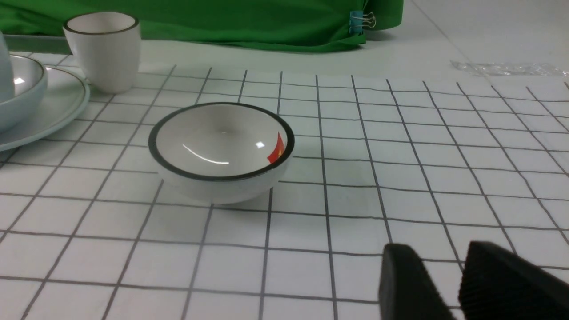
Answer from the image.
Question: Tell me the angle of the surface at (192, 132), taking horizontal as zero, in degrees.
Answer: 66

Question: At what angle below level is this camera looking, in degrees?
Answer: 36

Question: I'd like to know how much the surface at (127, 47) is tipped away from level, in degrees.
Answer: 82

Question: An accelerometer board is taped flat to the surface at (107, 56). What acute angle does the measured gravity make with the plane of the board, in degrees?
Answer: 8

